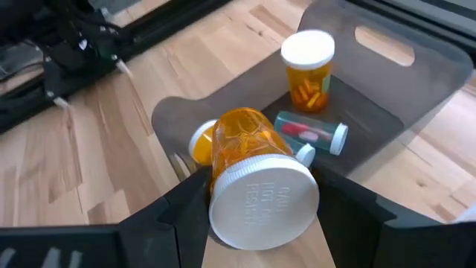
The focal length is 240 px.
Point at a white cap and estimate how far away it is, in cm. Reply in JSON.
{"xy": [265, 196], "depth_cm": 8.9}
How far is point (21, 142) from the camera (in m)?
0.350
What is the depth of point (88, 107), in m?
0.356
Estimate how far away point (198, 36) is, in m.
0.385
